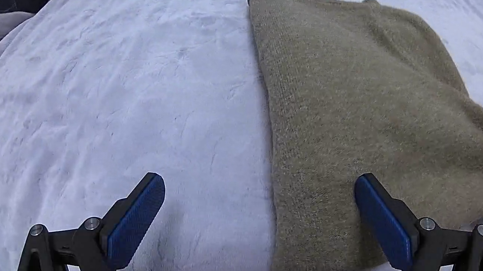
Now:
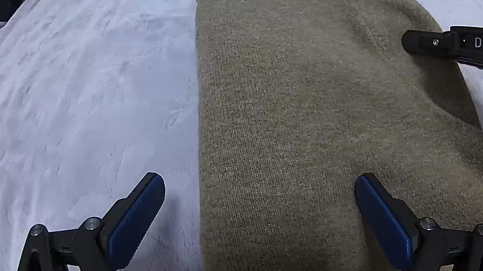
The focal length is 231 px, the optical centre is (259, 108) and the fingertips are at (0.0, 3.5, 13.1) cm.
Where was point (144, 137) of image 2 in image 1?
[207, 106]
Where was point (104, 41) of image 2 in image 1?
[158, 32]
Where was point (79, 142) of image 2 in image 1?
[139, 110]
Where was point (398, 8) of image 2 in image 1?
[406, 19]
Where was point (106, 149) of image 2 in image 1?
[170, 115]
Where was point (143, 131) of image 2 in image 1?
[206, 101]
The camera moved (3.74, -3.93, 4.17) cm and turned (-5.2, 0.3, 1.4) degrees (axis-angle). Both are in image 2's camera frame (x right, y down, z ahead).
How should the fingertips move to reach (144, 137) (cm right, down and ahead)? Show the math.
In image 1: (207, 106)
Lens distortion: too large to triangulate
Depth by eye: about 14.8 cm
Right of the camera: about -8.1 cm
Down from the camera: about 2.1 cm
From the fingertips = (right, down, depth) - fingertips = (-8.1, 2.1, 14.8) - (0.0, 3.5, 13.1) = (-8.1, -1.4, 1.7) cm
Between the fingers? no
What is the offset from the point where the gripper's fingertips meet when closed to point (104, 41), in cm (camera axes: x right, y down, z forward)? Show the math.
In image 1: (158, 32)
Lens distortion: too large to triangulate
Depth by eye: about 19.3 cm
Right of the camera: about -16.0 cm
Down from the camera: about -6.9 cm
From the fingertips = (right, down, depth) - fingertips = (-16.0, -6.9, 19.3) - (0.0, 3.5, 13.1) = (-16.0, -10.4, 6.2) cm
Between the fingers? no
